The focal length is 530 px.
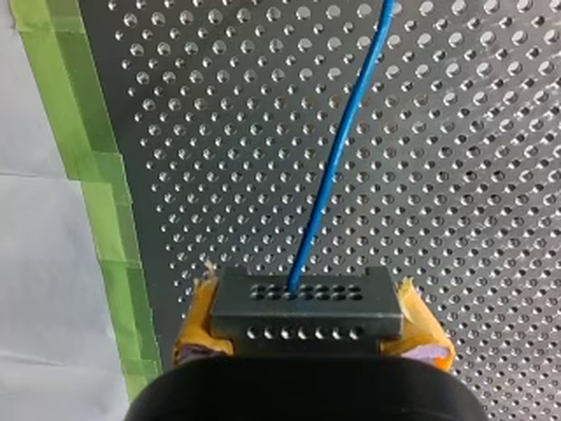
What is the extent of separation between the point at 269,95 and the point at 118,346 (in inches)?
12.43

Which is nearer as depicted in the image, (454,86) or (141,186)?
(454,86)

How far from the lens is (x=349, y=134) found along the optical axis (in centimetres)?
39.1

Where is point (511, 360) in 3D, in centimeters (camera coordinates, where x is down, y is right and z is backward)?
(14.0, 21.5, -48.3)

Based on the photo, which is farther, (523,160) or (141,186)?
(141,186)

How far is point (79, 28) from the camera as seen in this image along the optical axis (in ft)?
1.248

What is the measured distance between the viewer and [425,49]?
0.353 metres

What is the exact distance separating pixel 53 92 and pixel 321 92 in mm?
202

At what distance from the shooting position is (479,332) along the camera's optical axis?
47.1 cm

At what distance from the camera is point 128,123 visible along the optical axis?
1.352ft

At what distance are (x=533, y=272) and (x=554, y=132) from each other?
124mm

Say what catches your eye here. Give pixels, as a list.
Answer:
- thin blue cable (337,158)
- dark grey rectangular connector (307,297)

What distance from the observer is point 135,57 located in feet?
1.260

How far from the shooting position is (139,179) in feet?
1.433

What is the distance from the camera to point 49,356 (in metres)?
0.581

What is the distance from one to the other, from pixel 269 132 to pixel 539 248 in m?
0.234

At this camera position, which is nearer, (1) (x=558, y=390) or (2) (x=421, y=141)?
(2) (x=421, y=141)

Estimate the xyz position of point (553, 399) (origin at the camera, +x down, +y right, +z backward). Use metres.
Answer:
(0.183, 0.265, -0.501)
